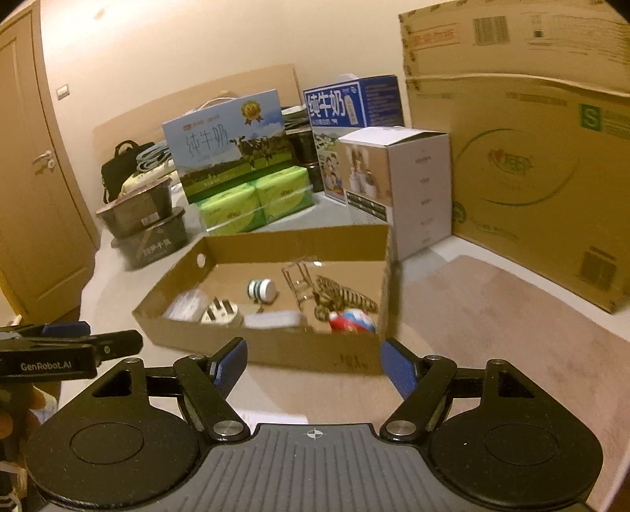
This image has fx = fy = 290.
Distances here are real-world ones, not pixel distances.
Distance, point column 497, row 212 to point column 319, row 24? Somewhere around 156.0 cm.
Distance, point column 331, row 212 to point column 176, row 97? Somewhere around 140.1 cm.
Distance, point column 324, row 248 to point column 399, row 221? Somewhere around 12.7 cm.
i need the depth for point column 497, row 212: Roughly 37.5 cm.
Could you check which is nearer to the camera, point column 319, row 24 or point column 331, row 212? Point column 331, row 212 is nearer the lens.
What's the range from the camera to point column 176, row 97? About 135.1 cm.
